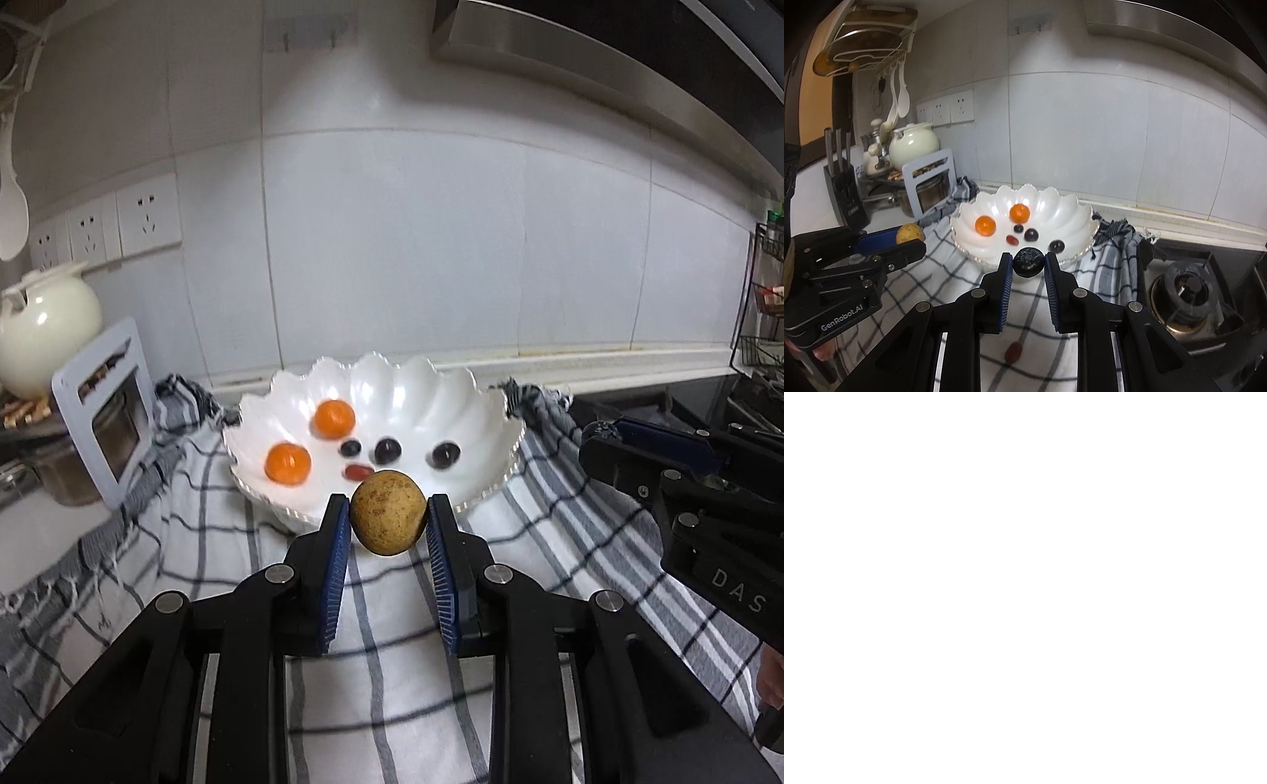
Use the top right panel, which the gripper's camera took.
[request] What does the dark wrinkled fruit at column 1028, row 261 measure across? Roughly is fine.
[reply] 22 mm
